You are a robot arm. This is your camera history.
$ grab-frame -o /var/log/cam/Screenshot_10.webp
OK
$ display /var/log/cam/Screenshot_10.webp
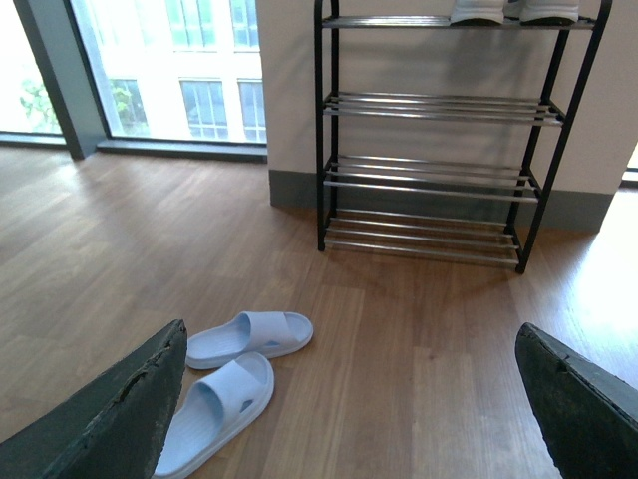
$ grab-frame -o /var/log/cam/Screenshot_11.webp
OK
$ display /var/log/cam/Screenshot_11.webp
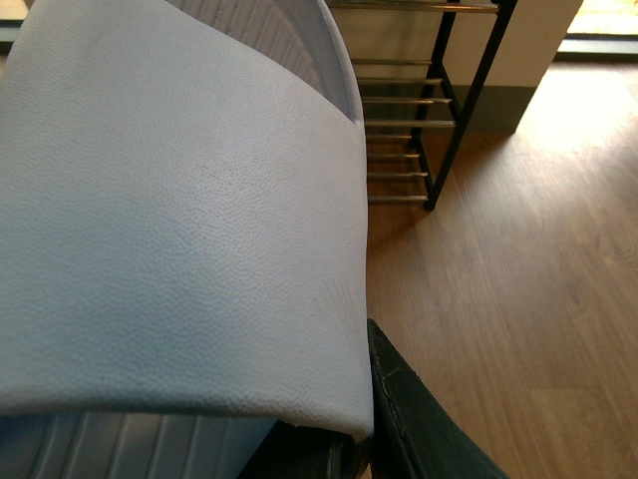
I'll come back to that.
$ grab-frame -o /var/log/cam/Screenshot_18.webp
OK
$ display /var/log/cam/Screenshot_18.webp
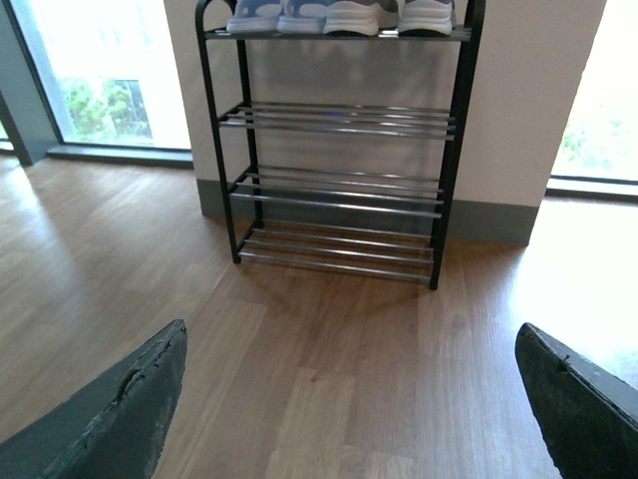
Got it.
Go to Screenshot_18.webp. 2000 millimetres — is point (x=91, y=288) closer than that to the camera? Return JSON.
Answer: {"estimate": true}
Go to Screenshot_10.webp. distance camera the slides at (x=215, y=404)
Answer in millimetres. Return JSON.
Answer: {"estimate_mm": 613}
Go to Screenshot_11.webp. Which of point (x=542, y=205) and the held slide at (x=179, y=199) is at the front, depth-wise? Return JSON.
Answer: {"estimate": "held slide at (x=179, y=199)"}
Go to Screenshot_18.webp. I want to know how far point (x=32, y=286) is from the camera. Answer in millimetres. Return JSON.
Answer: {"estimate_mm": 1006}
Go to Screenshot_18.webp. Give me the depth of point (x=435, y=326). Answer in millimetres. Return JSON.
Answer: {"estimate_mm": 847}
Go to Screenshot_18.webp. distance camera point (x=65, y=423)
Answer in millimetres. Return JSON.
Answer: {"estimate_mm": 64}
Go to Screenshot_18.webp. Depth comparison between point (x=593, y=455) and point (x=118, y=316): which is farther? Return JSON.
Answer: {"estimate": "point (x=118, y=316)"}
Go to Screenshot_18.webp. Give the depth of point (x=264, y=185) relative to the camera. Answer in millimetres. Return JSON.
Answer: {"estimate_mm": 1123}
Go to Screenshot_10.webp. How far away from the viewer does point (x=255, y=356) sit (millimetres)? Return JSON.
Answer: {"estimate_mm": 689}
